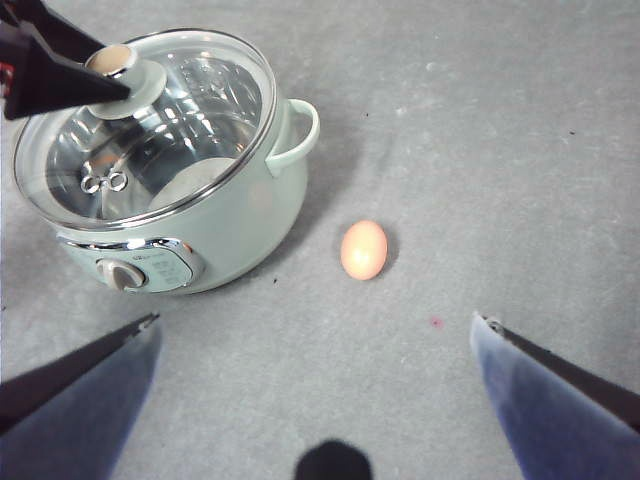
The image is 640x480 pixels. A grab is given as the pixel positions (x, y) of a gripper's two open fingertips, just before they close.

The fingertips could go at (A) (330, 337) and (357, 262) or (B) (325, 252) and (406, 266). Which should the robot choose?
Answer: B

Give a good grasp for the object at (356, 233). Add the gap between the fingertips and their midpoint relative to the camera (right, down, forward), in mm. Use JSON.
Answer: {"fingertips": [[334, 250], [398, 262]], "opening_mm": 63, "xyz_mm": [36, 17, 430]}

